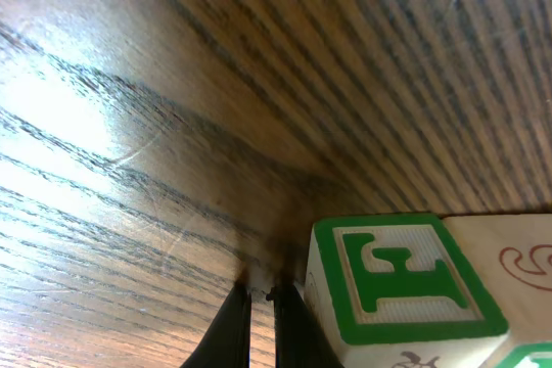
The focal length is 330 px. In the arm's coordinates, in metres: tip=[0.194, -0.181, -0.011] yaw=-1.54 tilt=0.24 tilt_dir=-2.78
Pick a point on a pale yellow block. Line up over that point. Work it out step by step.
Pale yellow block: at (522, 249)
Spot straight below the gripper: (256, 296)
Gap right in the image: about 0.060 m
Gap up in the image: about 0.029 m
Image right, in the arm's axes = (cos(yaw), sin(yaw)) = (cos(-1.54), sin(-1.54)) = (0.031, -1.000)
Image up, in the arm's axes = (-sin(yaw), cos(yaw)) = (1.000, 0.031)
Move = gap right * image right + gap up * image up = 0.060 * (0.031, -1.000) + 0.029 * (1.000, 0.031) = (0.031, -0.059) m
Target = tip + move = (0.194, -0.181) + (0.031, -0.059) = (0.225, -0.240) m
Distance to move = sqrt(0.031^2 + (-0.059)^2) = 0.067 m
Lined up before the move (within 0.02 m)? 0.067 >= 0.02, so no
